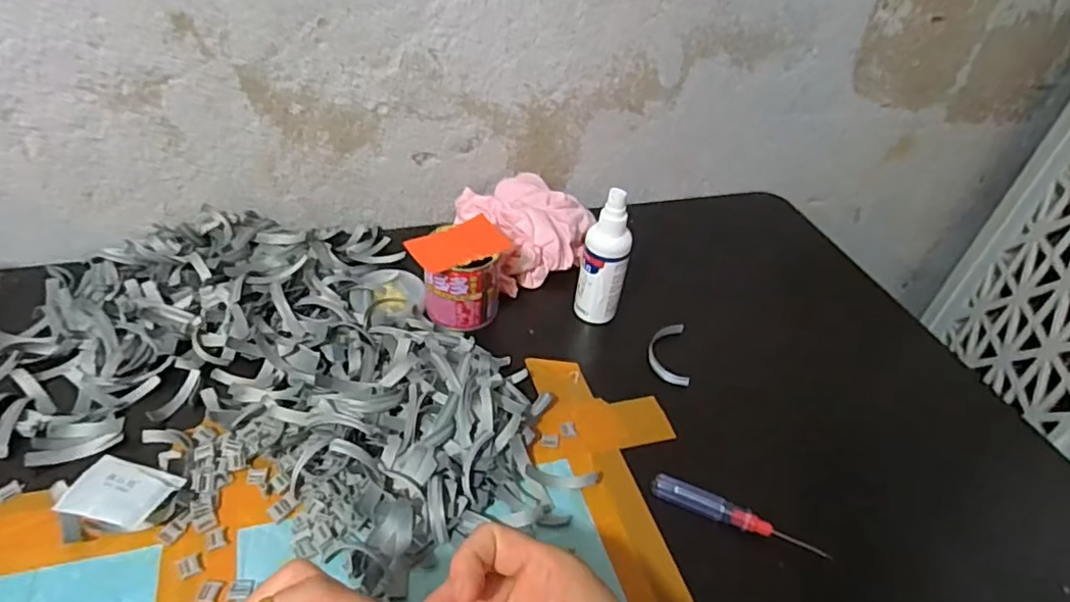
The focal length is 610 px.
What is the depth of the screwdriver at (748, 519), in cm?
42.0
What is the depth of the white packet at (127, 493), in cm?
38.6
